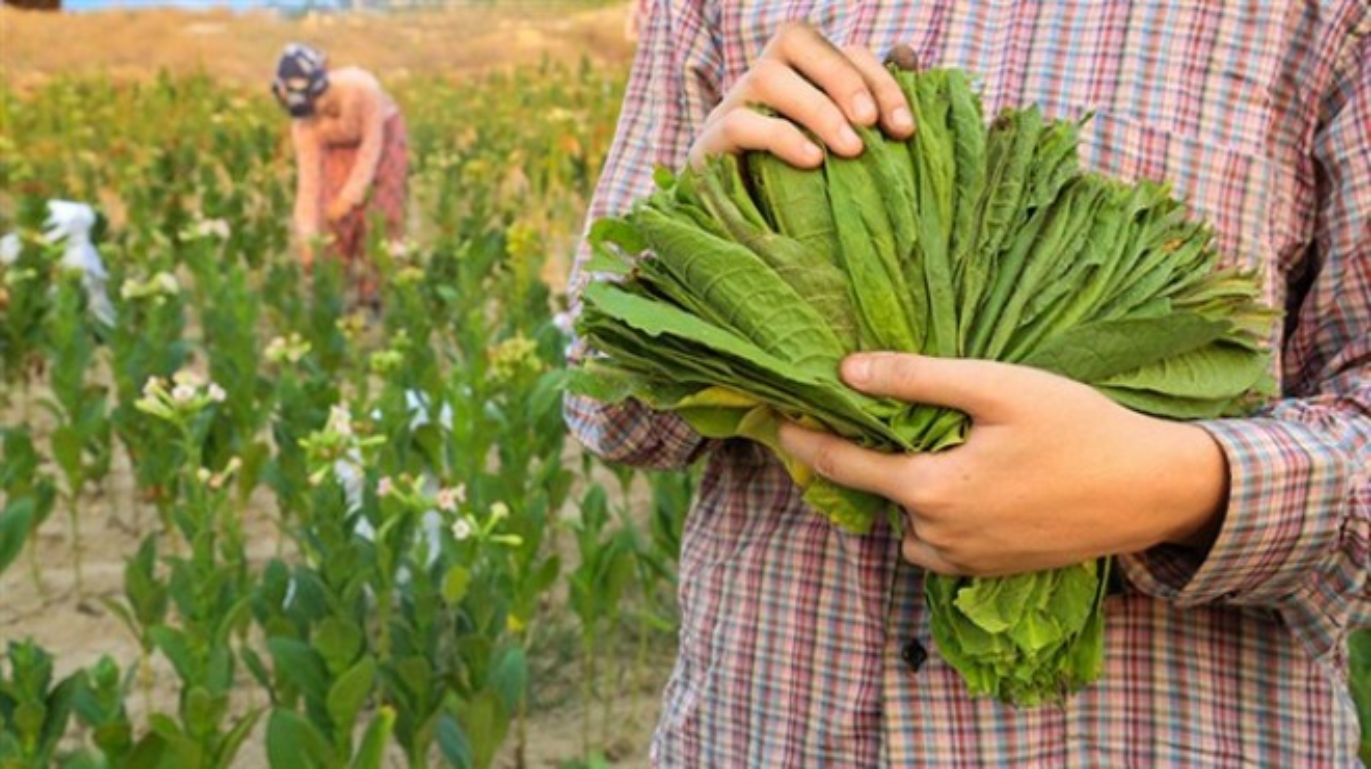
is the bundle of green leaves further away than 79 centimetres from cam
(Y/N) Y.
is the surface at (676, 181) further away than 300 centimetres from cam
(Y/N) N.
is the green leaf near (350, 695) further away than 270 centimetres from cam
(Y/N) N.
